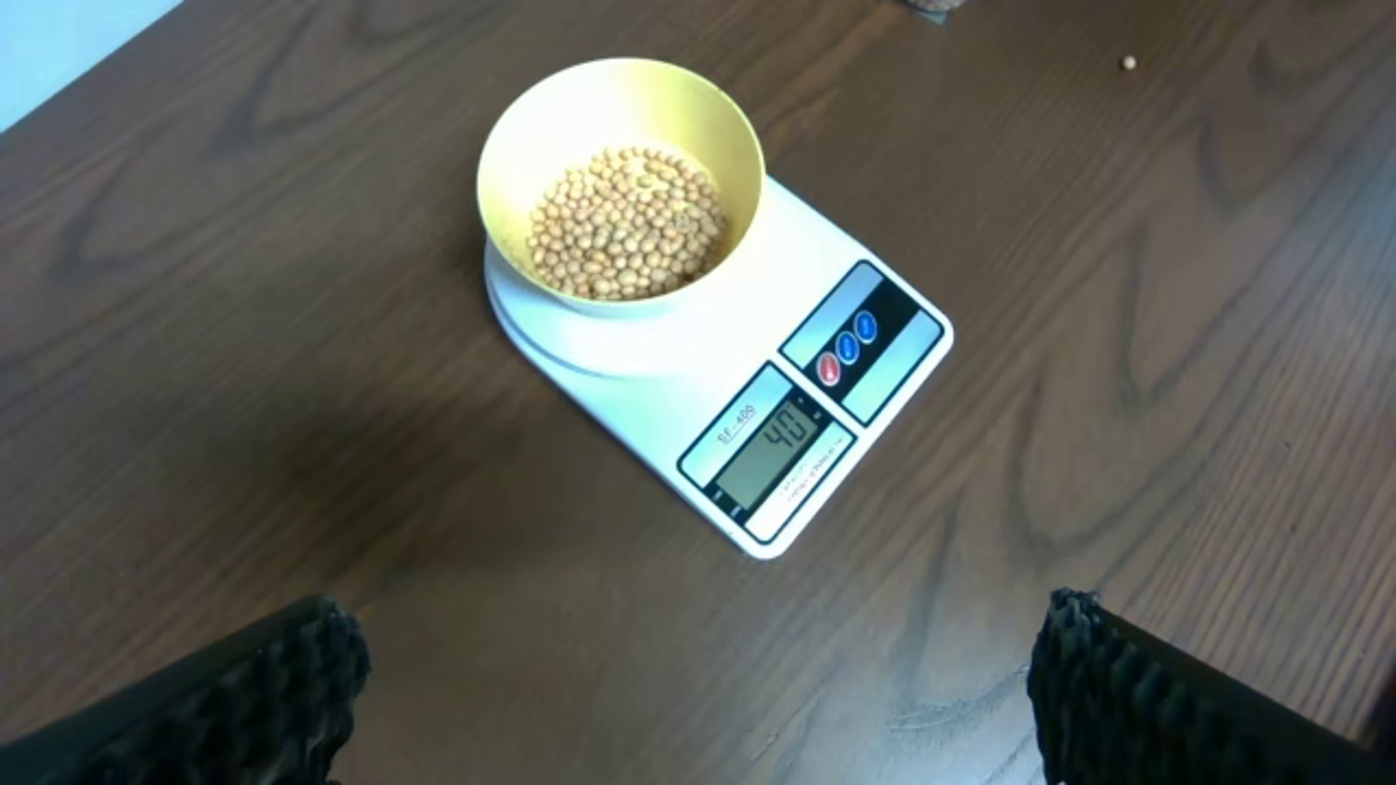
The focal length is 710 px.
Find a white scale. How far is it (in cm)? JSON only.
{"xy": [749, 389], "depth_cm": 32.9}
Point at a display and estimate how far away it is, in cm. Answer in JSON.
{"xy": [773, 448], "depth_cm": 32.4}
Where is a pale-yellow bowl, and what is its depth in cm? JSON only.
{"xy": [614, 101], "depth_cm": 32.5}
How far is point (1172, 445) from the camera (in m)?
0.347
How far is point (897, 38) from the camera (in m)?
0.427
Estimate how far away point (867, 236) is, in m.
0.381
